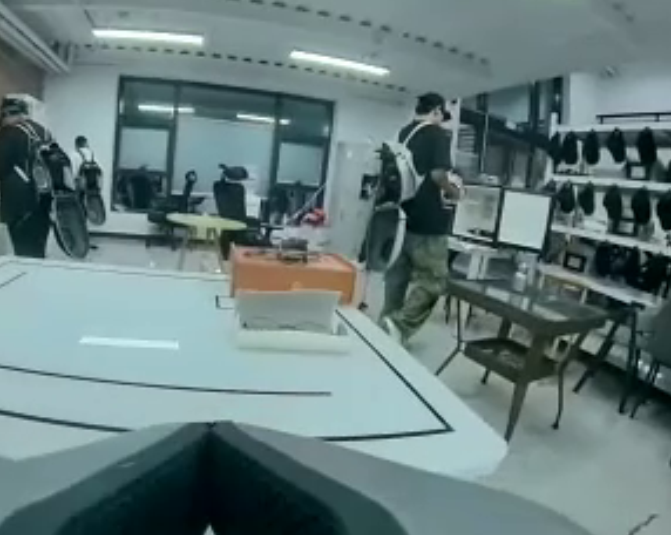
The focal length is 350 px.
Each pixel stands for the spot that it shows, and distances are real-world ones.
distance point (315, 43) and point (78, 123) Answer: 3.36 m
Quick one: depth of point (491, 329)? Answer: 3.37 m
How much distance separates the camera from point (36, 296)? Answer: 0.45 m
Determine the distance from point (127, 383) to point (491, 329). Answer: 3.51 m
